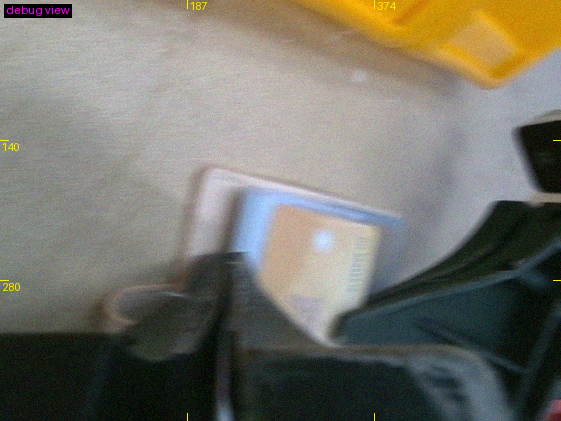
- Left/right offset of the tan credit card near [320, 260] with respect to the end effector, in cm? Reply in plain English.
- Something like 4 cm to the right.
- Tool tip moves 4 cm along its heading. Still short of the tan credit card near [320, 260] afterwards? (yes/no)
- No.
